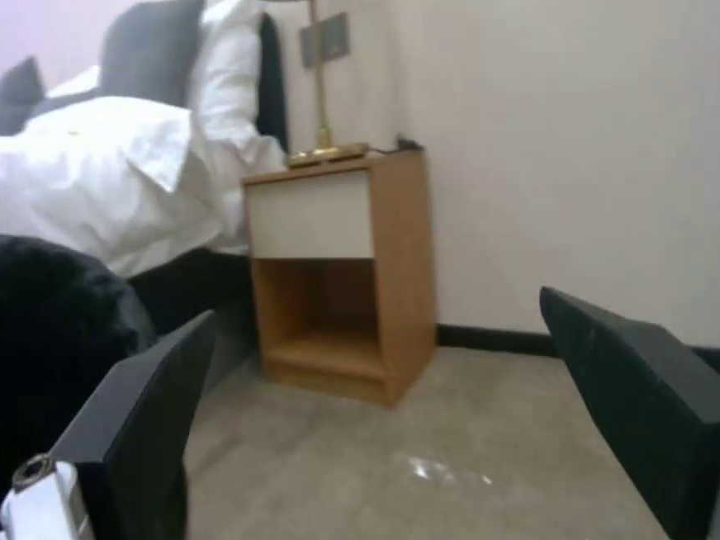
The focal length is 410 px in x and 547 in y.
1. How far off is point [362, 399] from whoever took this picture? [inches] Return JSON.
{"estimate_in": 39.2}
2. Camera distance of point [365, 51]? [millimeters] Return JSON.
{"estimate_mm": 1173}
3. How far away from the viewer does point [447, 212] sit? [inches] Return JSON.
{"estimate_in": 44.6}
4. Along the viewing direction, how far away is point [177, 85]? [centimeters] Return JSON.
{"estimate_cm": 113.0}
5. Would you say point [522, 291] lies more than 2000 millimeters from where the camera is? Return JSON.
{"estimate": false}
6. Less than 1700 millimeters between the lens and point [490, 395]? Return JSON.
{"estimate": true}
